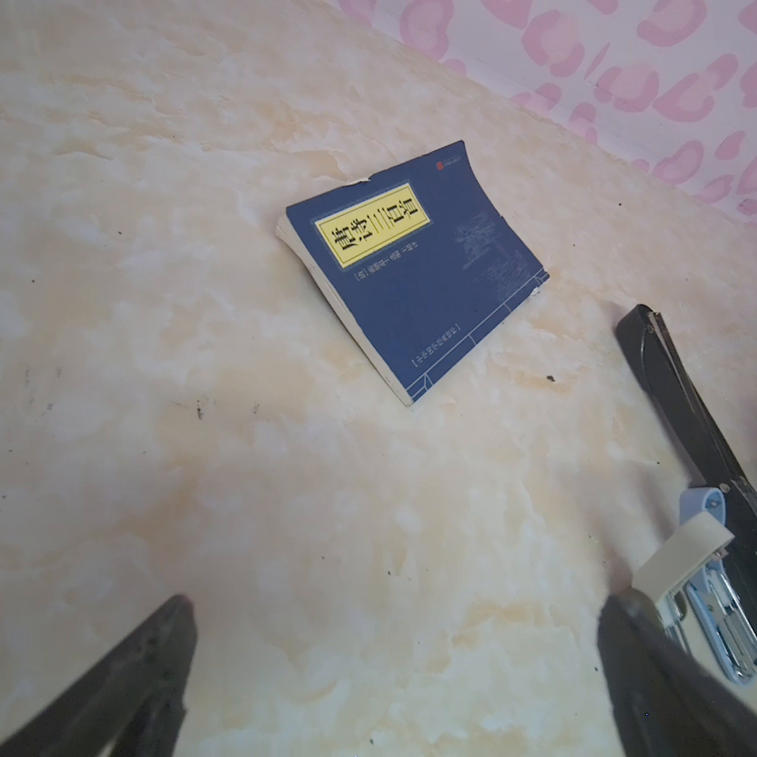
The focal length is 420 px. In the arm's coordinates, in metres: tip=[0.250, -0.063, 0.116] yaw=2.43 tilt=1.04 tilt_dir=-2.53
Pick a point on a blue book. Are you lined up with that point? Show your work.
Blue book: at (423, 269)
Spot straight below the gripper: (291, 632)
Gap right in the image ≈ 0.063 m
Gap up in the image ≈ 0.201 m
Image right, in the arm's axes = (cos(yaw), sin(yaw)) = (cos(2.43), sin(2.43)) = (-0.757, 0.653)
Image up, in the arm's axes = (-sin(yaw), cos(yaw)) = (-0.653, -0.757)
Move = gap right × image right + gap up × image up = 0.063 × (-0.757, 0.653) + 0.201 × (-0.653, -0.757) = (-0.179, -0.111) m
Target = tip + move = (0.250, -0.063) + (-0.179, -0.111) = (0.071, -0.174) m
Distance to move = √((-0.179)² + (-0.111)²) = 0.211 m
Lined up (within 0.02 m)? 0.211 ≥ 0.02, so no
